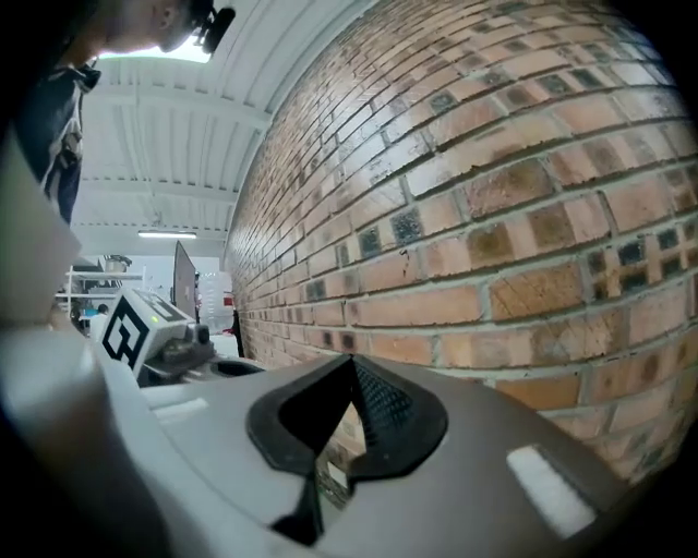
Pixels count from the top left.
farther from camera: the surface at 254,292 or the surface at 314,267? the surface at 254,292
Tell me how far into the scene the surface at 321,349 sits, measured from the camera. I need it in inches. 15.9 inches
Distance, the surface at 314,267 to the surface at 395,218 (inches)? 9.5 inches
